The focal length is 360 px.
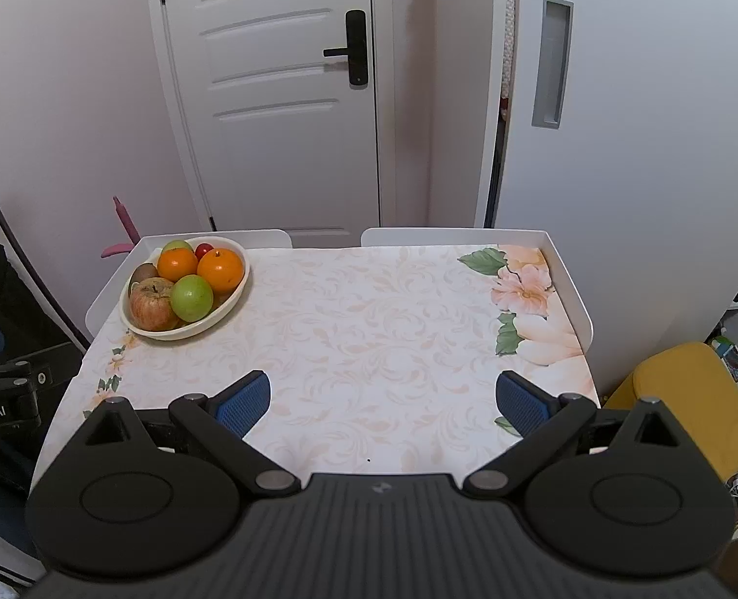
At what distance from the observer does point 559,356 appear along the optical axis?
0.368 metres

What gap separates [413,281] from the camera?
474 mm

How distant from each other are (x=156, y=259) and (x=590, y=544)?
0.580 meters

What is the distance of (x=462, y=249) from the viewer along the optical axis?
0.506 metres

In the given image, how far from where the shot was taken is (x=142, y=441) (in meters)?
0.063

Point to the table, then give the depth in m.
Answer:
(375, 330), 0.416 m

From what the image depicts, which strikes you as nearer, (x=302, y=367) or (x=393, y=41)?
(x=302, y=367)

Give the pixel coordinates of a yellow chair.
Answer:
[691,403]

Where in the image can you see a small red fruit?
(203,251)

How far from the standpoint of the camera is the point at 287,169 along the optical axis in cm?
133.7

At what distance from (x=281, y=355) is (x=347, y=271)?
0.511 feet

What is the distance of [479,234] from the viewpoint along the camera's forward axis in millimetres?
494

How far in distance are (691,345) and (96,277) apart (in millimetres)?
1747

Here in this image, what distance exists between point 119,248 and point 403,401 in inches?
27.18

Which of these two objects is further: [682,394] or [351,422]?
[682,394]

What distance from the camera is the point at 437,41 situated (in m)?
0.813

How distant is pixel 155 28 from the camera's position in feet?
2.905

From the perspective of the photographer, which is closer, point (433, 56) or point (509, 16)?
point (509, 16)

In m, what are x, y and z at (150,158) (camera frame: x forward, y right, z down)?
(1.094, -0.812, -0.516)

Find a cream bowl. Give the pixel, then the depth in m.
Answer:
[231,303], 0.414 m

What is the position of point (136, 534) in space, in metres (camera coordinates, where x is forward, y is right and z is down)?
(0.038, -0.036, 0.036)
